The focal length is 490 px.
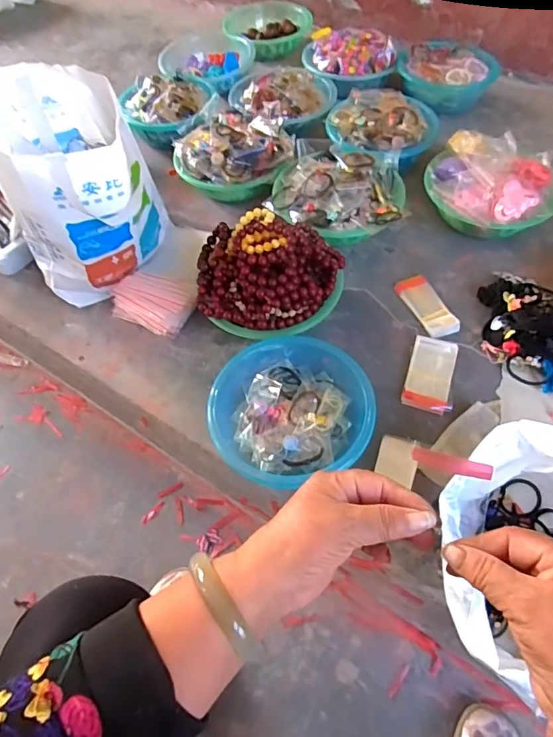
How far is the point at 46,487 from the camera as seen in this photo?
899mm

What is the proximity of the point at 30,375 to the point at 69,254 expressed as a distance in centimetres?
37.7

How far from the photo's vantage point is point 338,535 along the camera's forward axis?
0.978 feet

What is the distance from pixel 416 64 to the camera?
1125 mm

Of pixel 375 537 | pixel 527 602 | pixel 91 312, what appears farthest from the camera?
pixel 91 312

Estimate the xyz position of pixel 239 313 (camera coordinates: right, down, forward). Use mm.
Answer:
(-57, -83, 744)

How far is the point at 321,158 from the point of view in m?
0.951

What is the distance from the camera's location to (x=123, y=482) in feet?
2.925

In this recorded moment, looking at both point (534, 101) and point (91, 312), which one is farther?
point (534, 101)

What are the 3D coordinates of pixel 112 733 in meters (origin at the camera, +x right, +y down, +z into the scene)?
(-0.089, 0.198, 0.264)

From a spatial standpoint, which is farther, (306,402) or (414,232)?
(414,232)

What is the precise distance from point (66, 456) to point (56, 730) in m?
0.726

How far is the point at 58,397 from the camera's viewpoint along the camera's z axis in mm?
1009

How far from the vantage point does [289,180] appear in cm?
91.5

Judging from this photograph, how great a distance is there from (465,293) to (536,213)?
19.2 cm

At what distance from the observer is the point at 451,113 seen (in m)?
1.141

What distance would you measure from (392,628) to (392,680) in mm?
68

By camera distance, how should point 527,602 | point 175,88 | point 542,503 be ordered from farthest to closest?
point 175,88 → point 542,503 → point 527,602

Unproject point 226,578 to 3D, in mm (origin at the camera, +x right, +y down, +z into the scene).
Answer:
(-30, 128, 297)

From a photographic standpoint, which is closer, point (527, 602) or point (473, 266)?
point (527, 602)

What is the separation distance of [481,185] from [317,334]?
0.403 metres

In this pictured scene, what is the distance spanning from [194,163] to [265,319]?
1.326ft

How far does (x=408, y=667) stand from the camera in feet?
2.352
